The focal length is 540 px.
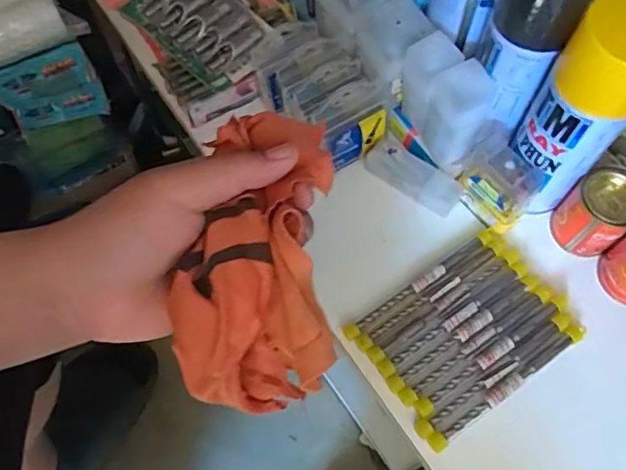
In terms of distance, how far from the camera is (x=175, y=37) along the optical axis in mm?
527

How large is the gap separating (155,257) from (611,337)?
42.4cm

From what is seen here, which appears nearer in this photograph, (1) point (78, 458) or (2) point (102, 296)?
(2) point (102, 296)

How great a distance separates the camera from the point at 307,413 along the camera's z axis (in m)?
0.754

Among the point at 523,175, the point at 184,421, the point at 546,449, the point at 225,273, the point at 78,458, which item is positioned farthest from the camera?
the point at 184,421

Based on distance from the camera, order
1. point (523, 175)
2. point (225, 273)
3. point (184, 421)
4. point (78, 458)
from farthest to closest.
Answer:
point (184, 421) → point (78, 458) → point (523, 175) → point (225, 273)

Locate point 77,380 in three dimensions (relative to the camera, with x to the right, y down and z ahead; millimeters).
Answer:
(-318, 197, 745)

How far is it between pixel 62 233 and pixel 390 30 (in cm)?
32.5

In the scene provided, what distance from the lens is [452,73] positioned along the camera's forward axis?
16.77 inches

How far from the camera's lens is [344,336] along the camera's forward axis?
448 mm

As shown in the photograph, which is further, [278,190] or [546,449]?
[546,449]

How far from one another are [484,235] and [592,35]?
192mm

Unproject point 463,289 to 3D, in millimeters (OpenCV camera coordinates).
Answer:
(129, 47, 463)

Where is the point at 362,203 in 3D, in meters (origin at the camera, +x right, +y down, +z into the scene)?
(0.047, -0.029, 0.509)

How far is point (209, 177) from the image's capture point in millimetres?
259

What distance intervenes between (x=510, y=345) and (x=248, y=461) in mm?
437

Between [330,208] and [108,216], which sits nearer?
[108,216]

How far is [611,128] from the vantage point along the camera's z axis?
374mm

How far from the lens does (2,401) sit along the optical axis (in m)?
0.431

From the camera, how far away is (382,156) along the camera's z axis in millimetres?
499

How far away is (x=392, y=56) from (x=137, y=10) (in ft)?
0.857

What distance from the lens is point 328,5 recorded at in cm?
48.8

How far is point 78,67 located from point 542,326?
1.633 feet
